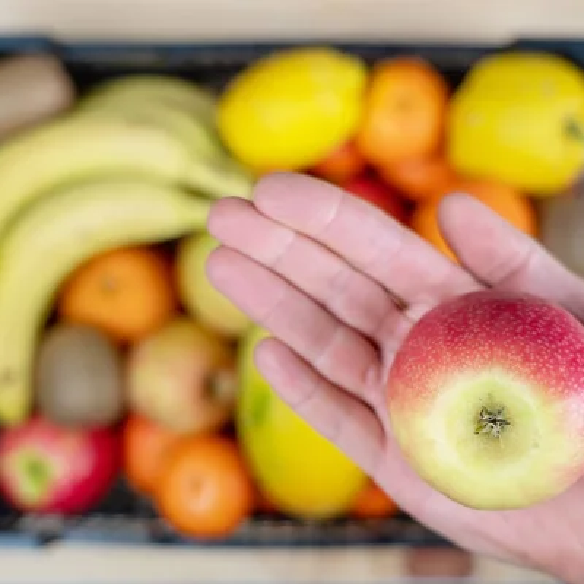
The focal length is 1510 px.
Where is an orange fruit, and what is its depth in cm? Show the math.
Location: (483, 194)
Opposite edges: (410, 221), (529, 202)
Size in the image = √((529 − 410)² + (221 − 202)²) = 121 px
Real size ≈ 6.3 cm
Distance = focal length × real size / size in the image = 1510 × 6.3 / 121 = 78.6 cm
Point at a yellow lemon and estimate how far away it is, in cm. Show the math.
Location: (289, 448)
Opposite edges: (238, 349), (335, 516)
Size in the image = √((335 − 238)² + (516 − 349)²) = 193 px
Real size ≈ 10.2 cm
Distance = focal length × real size / size in the image = 1510 × 10.2 / 193 = 79.8 cm
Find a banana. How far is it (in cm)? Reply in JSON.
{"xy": [43, 177], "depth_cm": 80.9}
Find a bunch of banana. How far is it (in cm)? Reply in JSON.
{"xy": [70, 216], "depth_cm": 80.2}
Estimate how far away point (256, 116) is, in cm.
78.3
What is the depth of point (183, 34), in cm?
89.7
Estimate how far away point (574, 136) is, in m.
0.784
